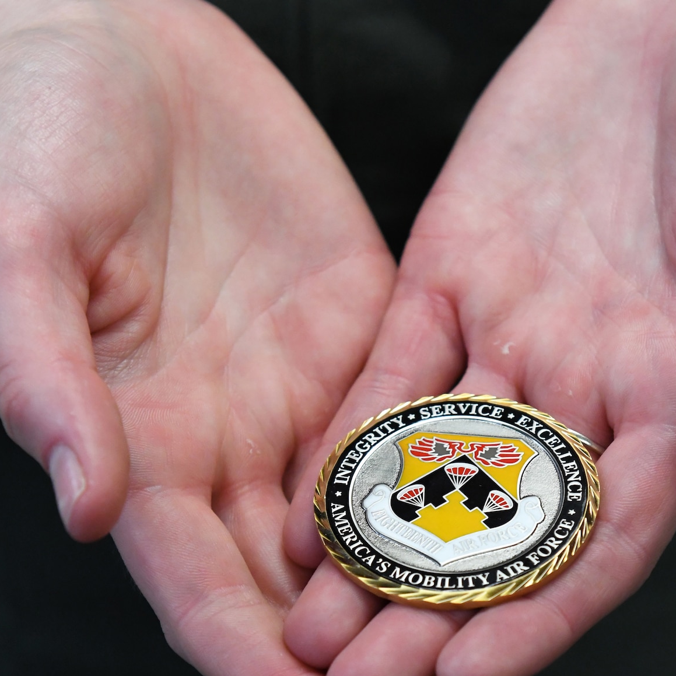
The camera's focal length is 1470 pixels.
Let me know whether the round medallion located at (x=457, y=501) exceeds 30 mm in width.
Answer: yes
